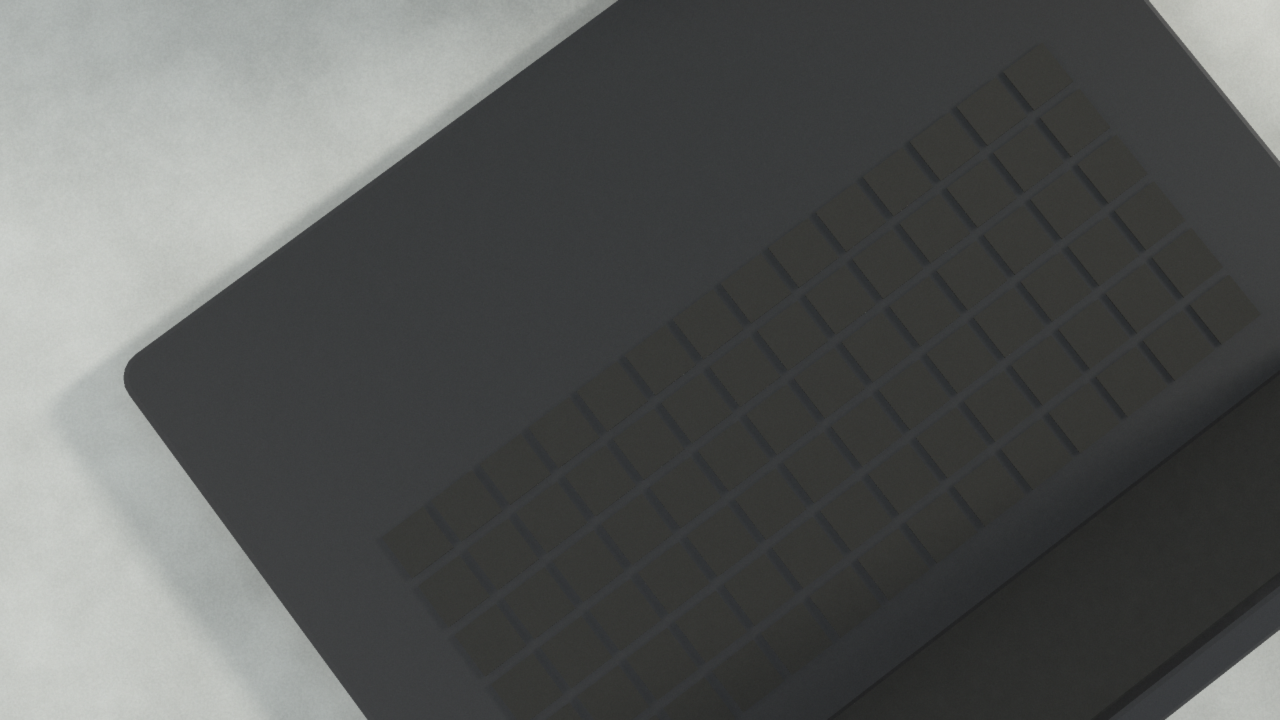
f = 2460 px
viewer distance to the laptop seen at [772, 378]	774 mm.
depth to the surface at [520, 110]	788 mm.
sensor-to-surface at [675, 628] distance	764 mm.
